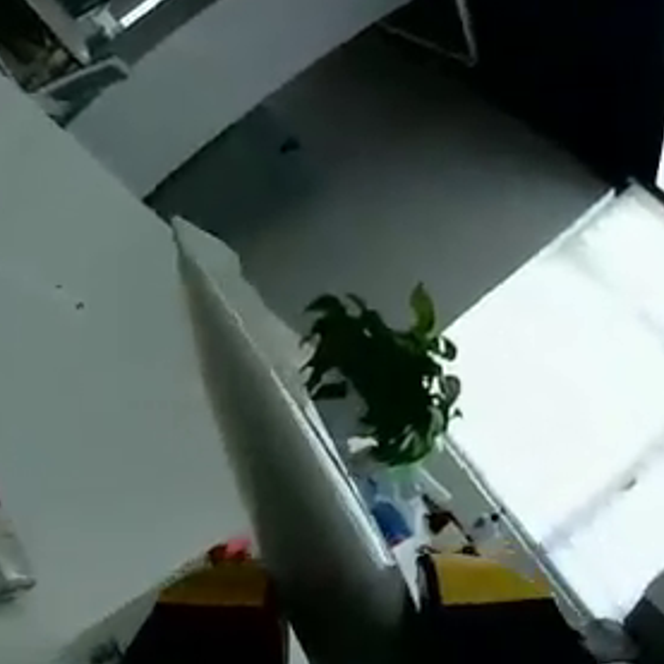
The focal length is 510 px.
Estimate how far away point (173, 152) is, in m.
2.916
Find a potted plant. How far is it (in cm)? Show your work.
Location: (372, 365)
Endpoints: (375, 310), (390, 465)
Size in the image = √((390 − 375)² + (465 − 310)²) = 156 px
Real size ≈ 32.0 cm
Distance from the camera = focal length × real size ÷ size in the image = 510 × 32.0 ÷ 156 = 104.6 cm
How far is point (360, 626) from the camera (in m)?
0.085
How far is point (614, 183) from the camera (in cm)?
273.8
